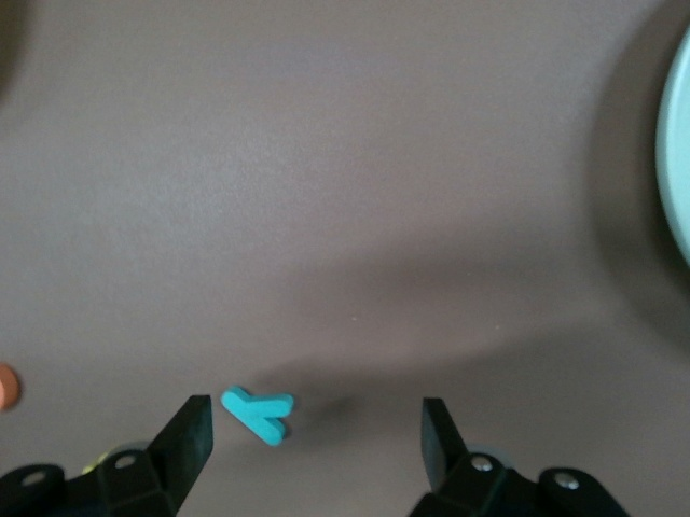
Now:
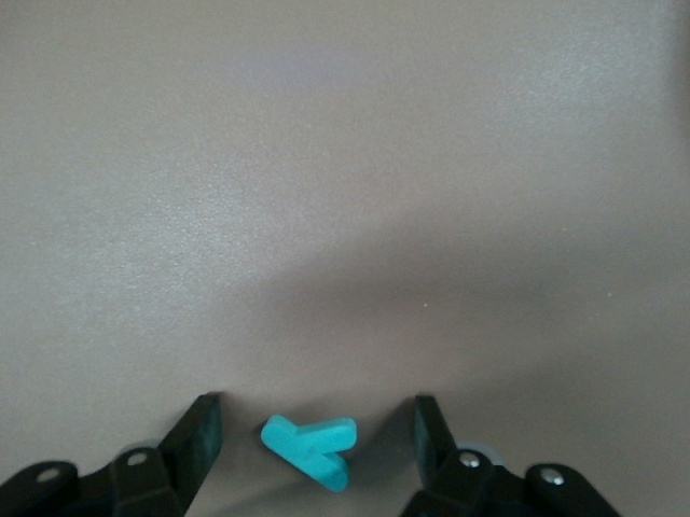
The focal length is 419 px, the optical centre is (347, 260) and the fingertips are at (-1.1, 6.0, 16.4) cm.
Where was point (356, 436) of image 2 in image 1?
[292, 406]
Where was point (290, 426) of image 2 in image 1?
[244, 395]
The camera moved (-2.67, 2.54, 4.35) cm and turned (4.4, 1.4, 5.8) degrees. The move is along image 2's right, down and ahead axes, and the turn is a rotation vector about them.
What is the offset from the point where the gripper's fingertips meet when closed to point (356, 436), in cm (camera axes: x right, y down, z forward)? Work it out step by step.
Same point in image 1: (292, 406)
Lens distortion: small
Without the rotation = (292, 406) rotated by (-4.4, -1.4, -5.8) degrees = (297, 449)
Disparity in x = 297 - 356 = -59 px
Pixels from centre = 297 - 347 = -50 px
Depth = (focal length * move right - pixels from centre * move ahead) / disparity = (419 * (-2.67) - (-50) * 4.35) / (-59) = (-1118.73 - (-217.5)) / (-59) = -901.23 / (-59) = 15.3 cm
Right of the camera = (x - centre x) * depth / focal length = (356 - 347) * 15.3 / 419 = 0.3 cm
Down from the camera = (y - centre y) * depth / focal length = (436 - 260) * 15.3 / 419 = 6.4 cm
Offset = (right, down, depth) - fingertips = (0.3, 6.4, 15.3) - (-1.1, 6.0, 16.4) = (1.4, 0.4, -1.1) cm
Between the fingers? yes
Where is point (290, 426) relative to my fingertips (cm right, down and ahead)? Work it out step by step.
Same point in image 1: (244, 395)
Lens distortion: small
Without the rotation = (244, 395) rotated by (-4.4, -1.4, -5.8) degrees = (246, 443)
Disparity in x = 246 - 290 = -44 px
Pixels from centre = 246 - 347 = -101 px
Depth = (focal length * move right - pixels from centre * move ahead) / disparity = (419 * (-2.67) - (-101) * 4.35) / (-44) = (-1118.73 - (-439.35)) / (-44) = -679.38 / (-44) = 15.4 cm
Right of the camera = (x - centre x) * depth / focal length = (290 - 347) * 15.4 / 419 = -2.1 cm
Down from the camera = (y - centre y) * depth / focal length = (426 - 260) * 15.4 / 419 = 6.1 cm
Offset = (right, down, depth) - fingertips = (-2.1, 6.1, 15.4) - (-1.1, 6.0, 16.4) = (-1.0, 0.1, -1.0) cm
Between the fingers? yes
